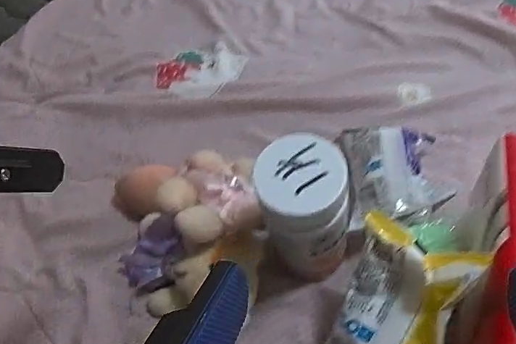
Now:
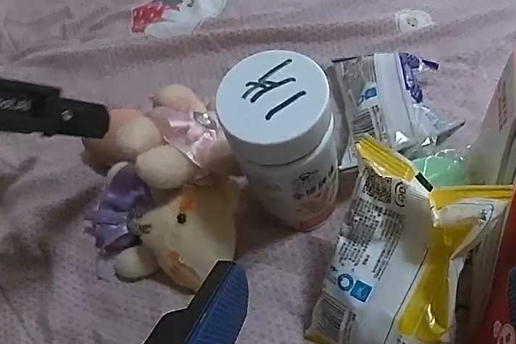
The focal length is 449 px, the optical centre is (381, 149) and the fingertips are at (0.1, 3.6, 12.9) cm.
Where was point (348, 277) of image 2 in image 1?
[355, 322]
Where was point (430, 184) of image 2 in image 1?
[424, 249]
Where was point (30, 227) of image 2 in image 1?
[65, 264]
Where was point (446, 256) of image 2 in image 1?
[437, 308]
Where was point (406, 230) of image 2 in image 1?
[404, 287]
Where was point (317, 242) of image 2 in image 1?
[327, 292]
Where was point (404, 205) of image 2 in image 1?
[403, 266]
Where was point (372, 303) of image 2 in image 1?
out of view
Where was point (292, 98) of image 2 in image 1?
[317, 177]
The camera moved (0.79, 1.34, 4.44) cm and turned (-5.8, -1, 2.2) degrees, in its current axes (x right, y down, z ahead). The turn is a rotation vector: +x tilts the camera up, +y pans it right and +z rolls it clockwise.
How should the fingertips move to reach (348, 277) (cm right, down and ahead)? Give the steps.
Match in image 1: (355, 322)
Lens distortion: small
Corrected for the turn = (355, 322) rotated by (5.8, 1, -2.2) degrees = (369, 272)
Parallax in x = 369 - 348 = 21 px
Pixels from centre = 369 - 381 = -12 px
Depth = (focal length × move right - pixels from centre × move ahead) / parallax = (449 × 0.79 - (-12) × 4.44) / 21 = (354.71 - (-53.28)) / 21 = 407.99 / 21 = 19.4 cm
Right of the camera ≈ -1.5 cm
Down from the camera ≈ 5.7 cm
Offset = (right, down, depth) - fingertips = (-1.5, 5.7, 19.4) - (0.1, 3.6, 12.9) = (-1.6, 2.1, 6.5) cm
Would the fingertips close on that exact spot? no
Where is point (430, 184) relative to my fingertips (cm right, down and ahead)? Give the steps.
Match in image 1: (424, 249)
Lens distortion: too large to triangulate
Estimated depth ≈ 19.8 cm
Right of the camera = (x - centre x) × depth / focal length = (430 - 381) × 19.8 / 449 = 2.2 cm
Down from the camera = (y - centre y) × depth / focal length = (184 - 149) × 19.8 / 449 = 1.5 cm
Offset = (right, down, depth) - fingertips = (2.2, 1.5, 19.8) - (0.1, 3.6, 12.9) = (2.1, -2.1, 6.9) cm
Would the fingertips close on that exact spot? no
